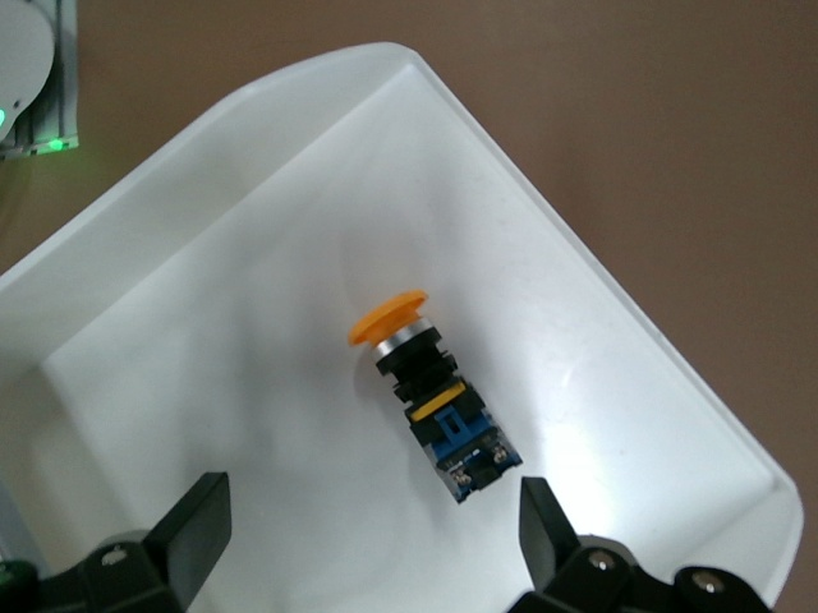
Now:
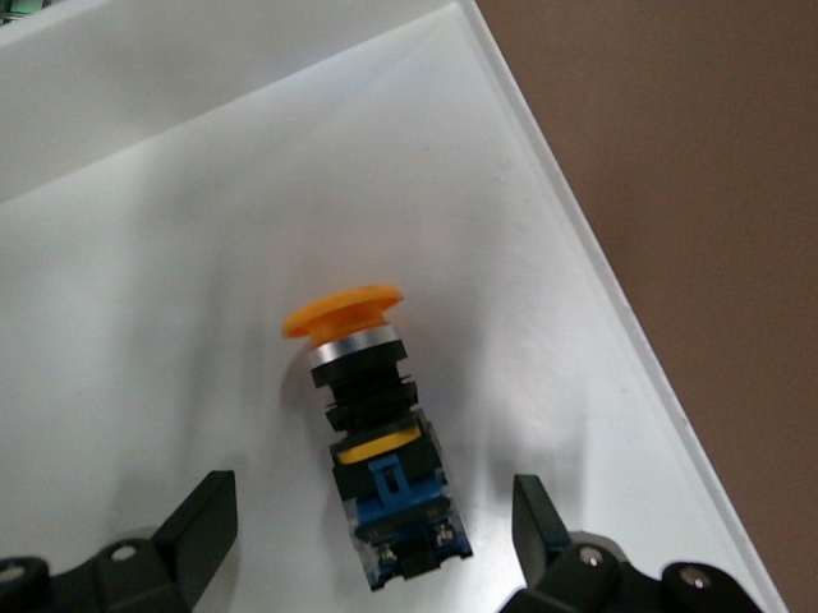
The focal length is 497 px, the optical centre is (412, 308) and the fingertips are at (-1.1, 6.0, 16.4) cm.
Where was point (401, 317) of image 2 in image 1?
[430, 310]
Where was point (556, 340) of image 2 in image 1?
[550, 299]
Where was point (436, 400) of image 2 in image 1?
[470, 361]
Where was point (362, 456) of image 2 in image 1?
[428, 411]
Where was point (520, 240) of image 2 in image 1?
[504, 231]
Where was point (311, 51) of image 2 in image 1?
[304, 137]
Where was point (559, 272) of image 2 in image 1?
[540, 248]
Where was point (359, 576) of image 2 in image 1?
[448, 496]
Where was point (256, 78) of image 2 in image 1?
[264, 171]
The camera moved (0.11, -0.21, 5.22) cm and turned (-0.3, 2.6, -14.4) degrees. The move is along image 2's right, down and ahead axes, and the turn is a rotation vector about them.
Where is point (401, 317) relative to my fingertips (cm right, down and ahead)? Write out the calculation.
Same point in image 1: (430, 310)
Lens distortion: small
Corrected for the turn = (430, 310) rotated by (0.3, -2.6, 14.4) degrees = (407, 309)
Shift in y = 309 − 317 = -8 px, too small to triangulate
Depth ≈ 17.1 cm
Right of the camera = (x − centre x) × depth ÷ focal length = (401 − 412) × 17.1 ÷ 497 = -0.4 cm
Down from the camera = (y − centre y) × depth ÷ focal length = (317 − 308) × 17.1 ÷ 497 = 0.3 cm
From the fingertips = (right, down, depth) − fingertips = (-0.4, 0.3, 17.1) − (-1.1, 6.0, 16.4) = (0.7, -5.7, 0.7) cm
Between the fingers? no
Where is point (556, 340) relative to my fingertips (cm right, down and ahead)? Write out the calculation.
Same point in image 1: (550, 299)
Lens distortion: small
Corrected for the turn = (550, 299) rotated by (0.3, -2.6, 14.4) degrees = (524, 328)
Shift in x = 524 − 556 = -32 px
Pixels from centre = 524 − 412 = 112 px
Depth = (focal length × move right − pixels from centre × move ahead) ÷ shift = (497 × 0.11 − 112 × 5.22) ÷ (-32) = (54.67 − 584.64) ÷ (-32) = -529.97 ÷ (-32) = 16.6 cm
Right of the camera = (x − centre x) × depth ÷ focal length = (556 − 412) × 16.6 ÷ 497 = 4.8 cm
Down from the camera = (y − centre y) × depth ÷ focal length = (340 − 308) × 16.6 ÷ 497 = 1.1 cm
From the fingertips = (right, down, depth) − fingertips = (4.8, 1.1, 16.6) − (-1.1, 6.0, 16.4) = (5.9, -4.9, 0.2) cm
Between the fingers? no
